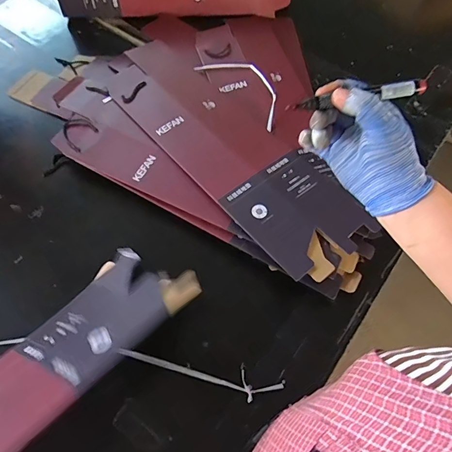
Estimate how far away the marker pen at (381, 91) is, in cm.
36.3
